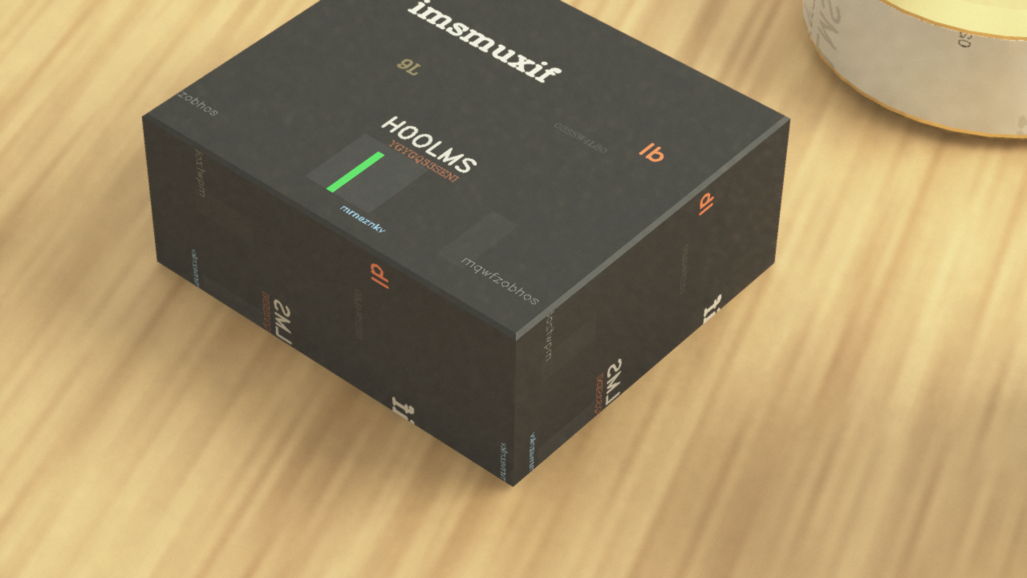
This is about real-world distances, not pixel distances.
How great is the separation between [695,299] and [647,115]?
0.037 metres

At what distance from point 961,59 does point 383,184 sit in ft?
0.442

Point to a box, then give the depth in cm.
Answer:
(468,207), 48.7 cm

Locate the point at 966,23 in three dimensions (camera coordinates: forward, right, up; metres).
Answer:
(0.544, 0.094, 0.055)

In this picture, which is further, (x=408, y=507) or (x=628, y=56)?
(x=628, y=56)

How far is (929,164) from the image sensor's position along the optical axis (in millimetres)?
560

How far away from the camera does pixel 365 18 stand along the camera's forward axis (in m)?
0.529

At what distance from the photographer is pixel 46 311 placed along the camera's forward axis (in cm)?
52.2

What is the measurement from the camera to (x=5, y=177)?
1.811 ft

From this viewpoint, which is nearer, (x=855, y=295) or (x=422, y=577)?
(x=422, y=577)

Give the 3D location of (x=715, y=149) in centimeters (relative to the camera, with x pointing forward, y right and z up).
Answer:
(50.0, 3.9, 2.7)

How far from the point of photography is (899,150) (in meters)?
0.563

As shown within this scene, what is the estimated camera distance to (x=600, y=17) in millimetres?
596

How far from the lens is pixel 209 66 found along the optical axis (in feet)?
1.906

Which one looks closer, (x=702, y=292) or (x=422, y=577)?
(x=422, y=577)

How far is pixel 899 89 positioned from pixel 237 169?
152 mm

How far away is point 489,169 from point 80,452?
94 mm

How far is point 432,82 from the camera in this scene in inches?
20.25
